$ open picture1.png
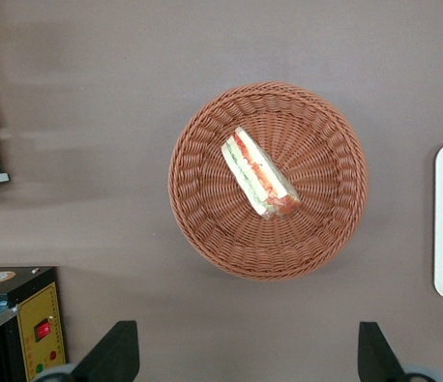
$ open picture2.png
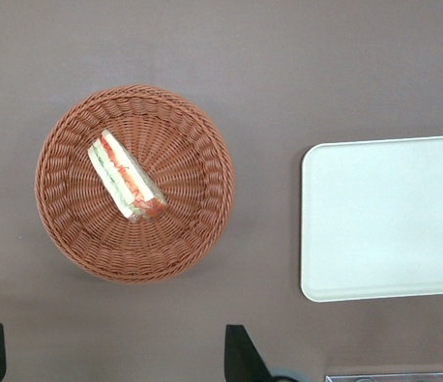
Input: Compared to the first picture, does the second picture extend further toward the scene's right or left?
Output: right
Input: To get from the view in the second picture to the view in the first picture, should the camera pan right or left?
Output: left
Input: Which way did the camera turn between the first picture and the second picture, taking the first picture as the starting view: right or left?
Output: right
